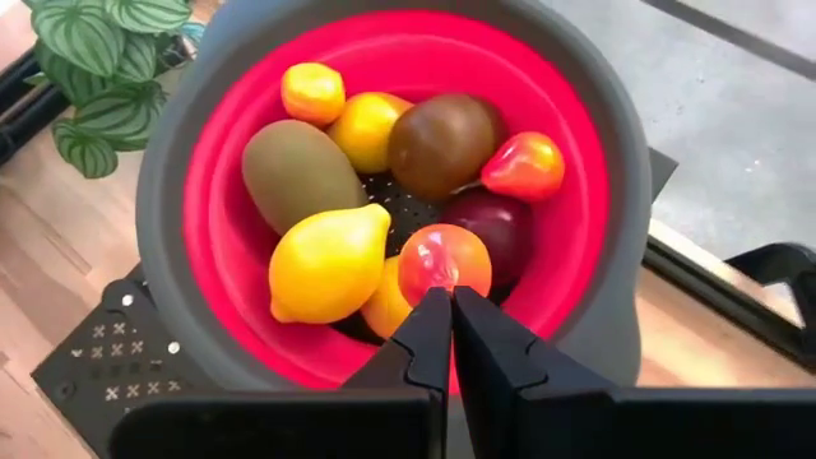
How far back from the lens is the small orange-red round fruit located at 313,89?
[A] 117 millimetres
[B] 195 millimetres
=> B
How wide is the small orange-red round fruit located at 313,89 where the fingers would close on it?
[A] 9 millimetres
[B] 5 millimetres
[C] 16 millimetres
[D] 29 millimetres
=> D
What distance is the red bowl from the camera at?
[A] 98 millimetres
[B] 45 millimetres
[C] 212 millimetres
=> C
